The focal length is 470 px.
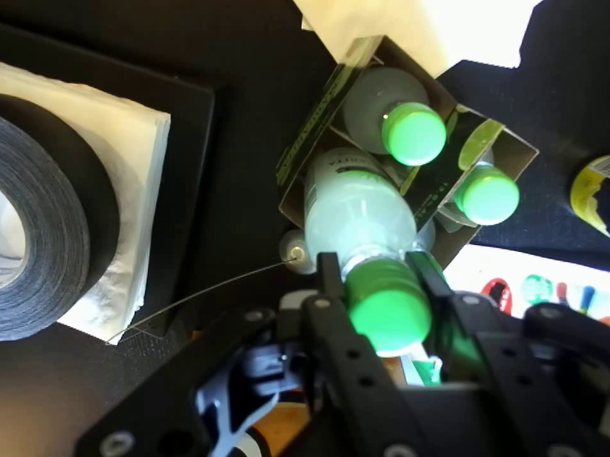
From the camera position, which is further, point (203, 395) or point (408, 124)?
point (408, 124)

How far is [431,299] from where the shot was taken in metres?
0.15

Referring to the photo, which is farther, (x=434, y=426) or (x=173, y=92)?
(x=173, y=92)

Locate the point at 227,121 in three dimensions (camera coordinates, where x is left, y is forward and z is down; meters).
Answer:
(0.063, 0.376, -0.087)

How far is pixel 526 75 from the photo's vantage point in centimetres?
35.5

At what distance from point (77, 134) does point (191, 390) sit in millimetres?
259

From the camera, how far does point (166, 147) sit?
34.4cm

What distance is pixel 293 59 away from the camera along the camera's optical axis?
356 mm

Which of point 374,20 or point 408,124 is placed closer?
point 408,124

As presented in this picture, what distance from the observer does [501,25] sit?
1.119ft

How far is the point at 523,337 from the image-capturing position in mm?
120

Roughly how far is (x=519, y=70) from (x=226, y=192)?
9.71 inches

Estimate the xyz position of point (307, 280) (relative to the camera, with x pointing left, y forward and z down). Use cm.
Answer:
(-0.2, 42.6, 4.8)

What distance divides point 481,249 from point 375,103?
8.26 inches

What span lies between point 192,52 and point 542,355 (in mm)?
327

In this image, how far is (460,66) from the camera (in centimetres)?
35.4

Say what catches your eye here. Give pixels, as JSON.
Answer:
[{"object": "glass bottle", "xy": [359, 216]}, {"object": "dark green bottle carton", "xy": [319, 120]}]

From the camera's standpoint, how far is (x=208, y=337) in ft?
0.36
